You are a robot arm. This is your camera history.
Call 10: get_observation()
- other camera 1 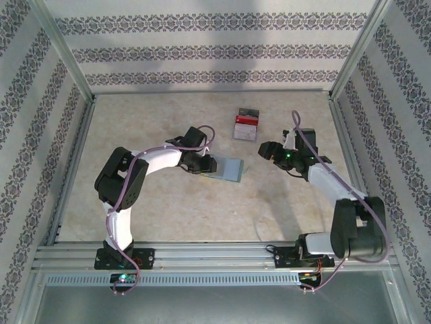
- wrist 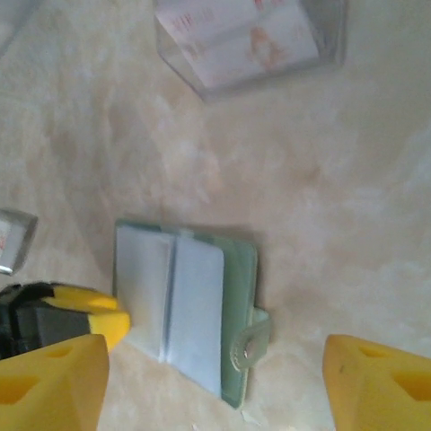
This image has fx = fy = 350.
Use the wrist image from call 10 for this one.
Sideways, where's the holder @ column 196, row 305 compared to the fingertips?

Left by 1.2 cm

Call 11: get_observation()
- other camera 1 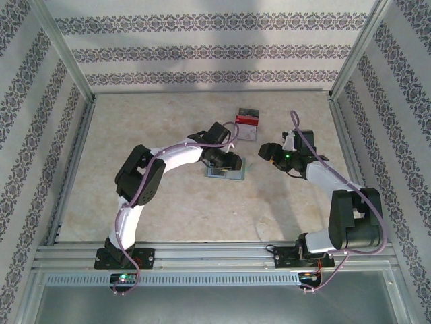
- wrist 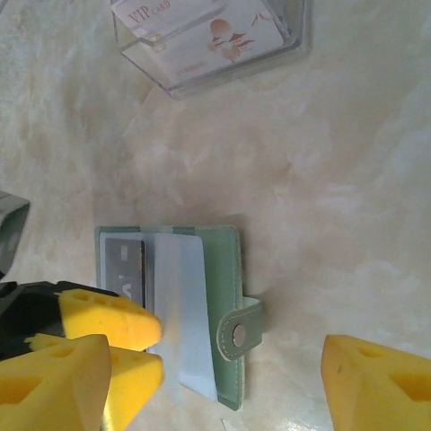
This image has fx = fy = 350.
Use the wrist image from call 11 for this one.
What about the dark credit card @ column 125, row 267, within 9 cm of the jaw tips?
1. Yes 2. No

2

